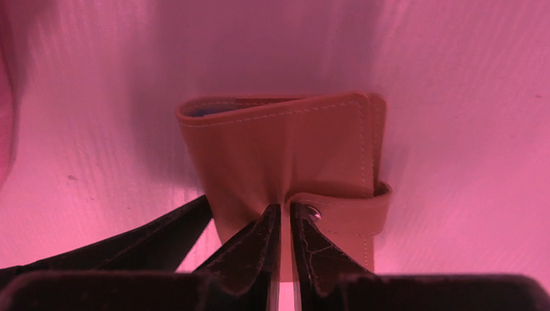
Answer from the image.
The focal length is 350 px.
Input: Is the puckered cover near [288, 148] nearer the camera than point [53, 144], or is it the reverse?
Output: The puckered cover near [288, 148].
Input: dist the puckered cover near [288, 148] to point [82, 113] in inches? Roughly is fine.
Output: Approximately 4 inches.
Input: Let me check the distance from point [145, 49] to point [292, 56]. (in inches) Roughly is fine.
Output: Approximately 2 inches.
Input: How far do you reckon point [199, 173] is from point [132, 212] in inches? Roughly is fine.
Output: Approximately 3 inches.
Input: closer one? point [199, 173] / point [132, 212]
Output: Point [199, 173].
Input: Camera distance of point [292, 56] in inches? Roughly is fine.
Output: Approximately 5 inches.
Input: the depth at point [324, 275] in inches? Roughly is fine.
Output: Approximately 3 inches.
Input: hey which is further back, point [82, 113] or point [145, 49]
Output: Point [82, 113].
